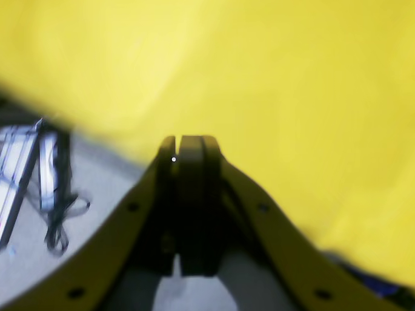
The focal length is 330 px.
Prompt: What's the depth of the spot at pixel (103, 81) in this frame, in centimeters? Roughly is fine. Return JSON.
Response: {"answer_cm": 16}

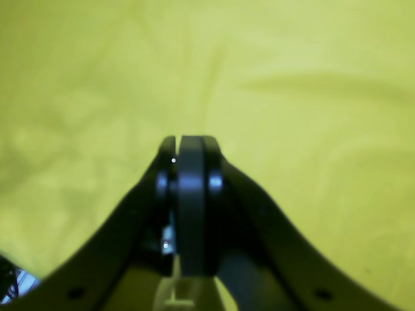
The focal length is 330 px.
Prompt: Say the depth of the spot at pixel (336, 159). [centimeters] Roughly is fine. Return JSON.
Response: {"answer_cm": 23}

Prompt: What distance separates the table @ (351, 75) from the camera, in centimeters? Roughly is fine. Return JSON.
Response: {"answer_cm": 24}

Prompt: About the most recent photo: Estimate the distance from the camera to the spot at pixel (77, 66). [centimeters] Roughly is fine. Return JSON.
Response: {"answer_cm": 22}

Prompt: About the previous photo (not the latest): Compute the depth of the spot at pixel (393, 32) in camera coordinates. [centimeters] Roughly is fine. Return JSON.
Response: {"answer_cm": 19}

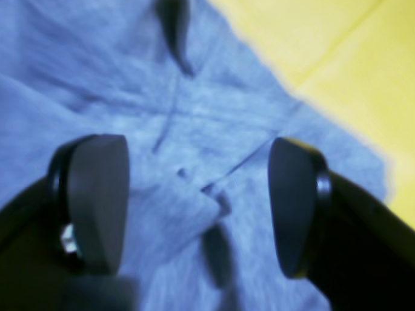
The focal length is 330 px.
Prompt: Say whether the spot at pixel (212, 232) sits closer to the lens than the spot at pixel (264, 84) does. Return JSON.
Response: {"answer": true}

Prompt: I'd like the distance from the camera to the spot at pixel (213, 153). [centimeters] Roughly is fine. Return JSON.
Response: {"answer_cm": 23}

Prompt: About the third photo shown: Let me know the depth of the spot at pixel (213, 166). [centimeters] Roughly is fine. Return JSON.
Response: {"answer_cm": 23}

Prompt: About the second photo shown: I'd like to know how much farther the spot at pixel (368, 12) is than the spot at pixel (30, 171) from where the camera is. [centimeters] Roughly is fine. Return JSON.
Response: {"answer_cm": 5}

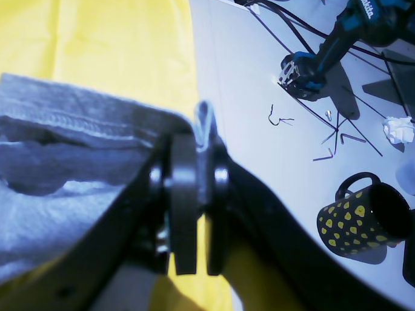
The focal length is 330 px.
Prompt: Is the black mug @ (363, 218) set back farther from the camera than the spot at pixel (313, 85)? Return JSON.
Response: {"answer": false}

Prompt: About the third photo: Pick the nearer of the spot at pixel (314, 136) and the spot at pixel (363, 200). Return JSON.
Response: {"answer": "spot at pixel (363, 200)"}

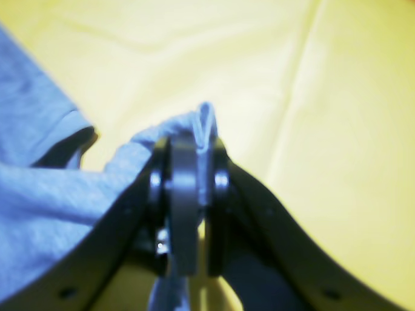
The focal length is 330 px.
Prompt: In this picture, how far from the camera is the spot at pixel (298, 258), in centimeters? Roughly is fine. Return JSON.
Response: {"answer_cm": 7}

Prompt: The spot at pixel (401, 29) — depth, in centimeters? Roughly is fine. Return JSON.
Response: {"answer_cm": 42}

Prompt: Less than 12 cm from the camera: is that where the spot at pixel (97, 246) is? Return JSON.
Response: {"answer": true}

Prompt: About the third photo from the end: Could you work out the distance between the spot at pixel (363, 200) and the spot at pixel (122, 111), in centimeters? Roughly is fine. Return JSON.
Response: {"answer_cm": 18}

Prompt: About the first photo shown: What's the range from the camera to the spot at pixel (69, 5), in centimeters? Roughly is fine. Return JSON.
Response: {"answer_cm": 15}

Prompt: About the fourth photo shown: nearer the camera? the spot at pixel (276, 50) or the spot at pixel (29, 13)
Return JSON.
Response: {"answer": "spot at pixel (29, 13)"}

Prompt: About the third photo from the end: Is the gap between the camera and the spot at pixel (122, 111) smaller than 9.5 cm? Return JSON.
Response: {"answer": false}

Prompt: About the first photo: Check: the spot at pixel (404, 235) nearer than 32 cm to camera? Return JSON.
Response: {"answer": true}

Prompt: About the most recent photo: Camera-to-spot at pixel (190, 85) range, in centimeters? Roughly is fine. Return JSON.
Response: {"answer_cm": 31}

